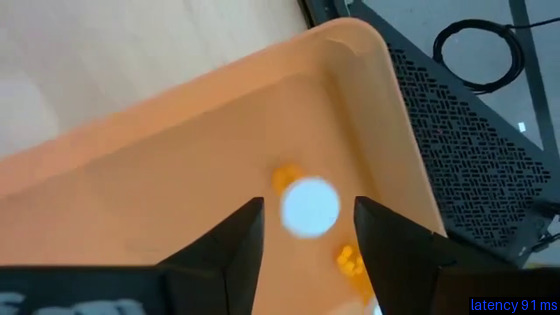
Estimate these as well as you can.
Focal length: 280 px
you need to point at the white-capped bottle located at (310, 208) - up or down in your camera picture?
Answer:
Down
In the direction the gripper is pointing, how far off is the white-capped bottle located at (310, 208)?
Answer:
About 0.016 m
